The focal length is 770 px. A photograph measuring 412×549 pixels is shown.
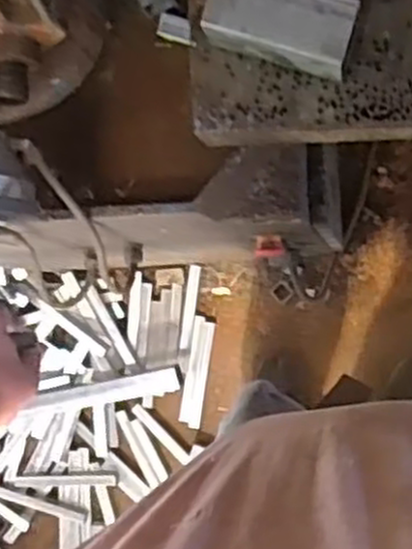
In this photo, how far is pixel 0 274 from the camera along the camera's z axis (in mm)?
1324

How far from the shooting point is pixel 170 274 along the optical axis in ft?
4.604

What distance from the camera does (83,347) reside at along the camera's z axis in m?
1.399

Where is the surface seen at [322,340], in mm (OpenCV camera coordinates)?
(210, 120, 1379)

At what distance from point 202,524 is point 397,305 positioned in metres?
1.068

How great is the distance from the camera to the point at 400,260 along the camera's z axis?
1328 millimetres

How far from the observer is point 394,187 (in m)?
1.323

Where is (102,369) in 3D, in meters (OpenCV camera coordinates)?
(-0.182, 0.173, 1.403)

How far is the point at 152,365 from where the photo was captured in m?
1.409

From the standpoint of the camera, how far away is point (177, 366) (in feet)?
4.479

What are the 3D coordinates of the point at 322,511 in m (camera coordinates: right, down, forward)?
(0.051, 0.105, 0.329)

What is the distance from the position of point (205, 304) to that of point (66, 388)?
0.292 meters

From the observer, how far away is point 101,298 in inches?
55.49

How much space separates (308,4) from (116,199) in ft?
1.009

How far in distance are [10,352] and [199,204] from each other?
23.9cm

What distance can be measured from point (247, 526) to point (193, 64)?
1.238 feet

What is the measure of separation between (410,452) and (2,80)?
0.446 meters

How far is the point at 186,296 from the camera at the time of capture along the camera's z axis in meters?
1.395
